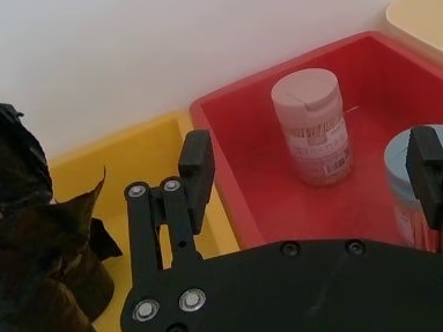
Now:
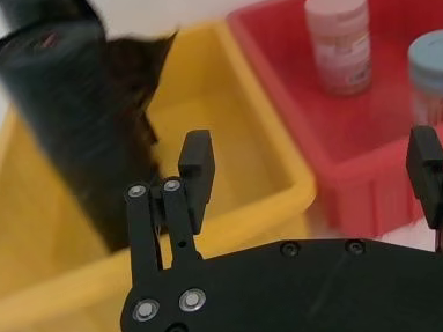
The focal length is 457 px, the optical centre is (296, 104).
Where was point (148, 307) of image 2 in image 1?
on the gripper
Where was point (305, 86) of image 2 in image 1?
[282, 175]
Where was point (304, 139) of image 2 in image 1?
hidden
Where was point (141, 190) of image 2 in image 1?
on the gripper
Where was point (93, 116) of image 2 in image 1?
out of view
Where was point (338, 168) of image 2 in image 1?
hidden
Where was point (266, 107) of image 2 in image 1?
[226, 233]
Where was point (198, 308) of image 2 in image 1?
on the gripper
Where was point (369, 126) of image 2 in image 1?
[352, 224]
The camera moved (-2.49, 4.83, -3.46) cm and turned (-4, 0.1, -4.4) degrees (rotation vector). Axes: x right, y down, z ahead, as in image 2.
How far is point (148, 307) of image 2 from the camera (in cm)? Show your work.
Match in image 1: it moves with the camera, so can't triangulate
Depth ≈ 10.2 cm
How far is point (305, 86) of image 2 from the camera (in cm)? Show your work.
Match in image 1: (282, 175)
Lens distortion: small
Corrected for the turn = (282, 175) rotated by (4, -0.1, 4.4) degrees = (277, 141)
Parallax in y = 141 − 86 = 55 px
Pixels from centre = 141 − 104 = 37 px
Depth = (focal length × move down − pixels from centre × move ahead) / parallax = (457 × 4.83 − 37 × (-3.46)) / 55 = (2207.31 − (-128.02)) / 55 = 2335.33 / 55 = 42.5 cm
